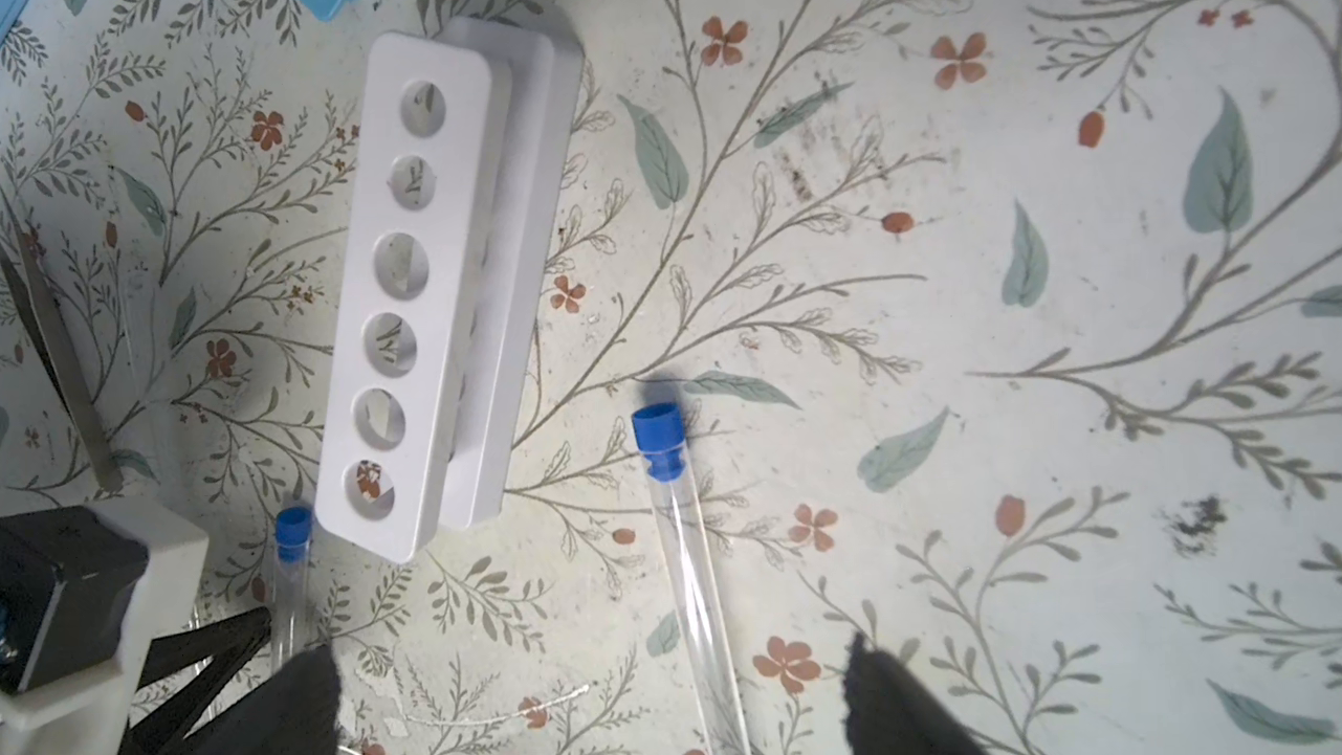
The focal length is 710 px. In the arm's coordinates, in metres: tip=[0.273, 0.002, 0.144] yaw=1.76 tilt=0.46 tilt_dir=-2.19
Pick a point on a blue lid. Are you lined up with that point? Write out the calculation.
Blue lid: pixel (660, 422)
Spot straight below the gripper: (722, 396)
Offset right in the picture ≈ -0.016 m
Offset up in the picture ≈ -0.005 m
Picture right, in the arm's axes = (cos(yaw), sin(yaw)) = (cos(1.76), sin(1.76)) = (-0.188, 0.982)
Picture up, in the arm's axes = (-sin(yaw), cos(yaw)) = (-0.982, -0.188)
Move = offset right × picture right + offset up × picture up = -0.016 × (-0.188, 0.982) + (-0.005) × (-0.982, -0.188) = (0.008, -0.015) m
New position = tip + move = (0.273, 0.002) + (0.008, -0.015) = (0.281, -0.013) m
Distance to move = √(0.008² + (-0.015)²) = 0.017 m
Lined up (within 0.02 m)? 0.017 < 0.02, so yes
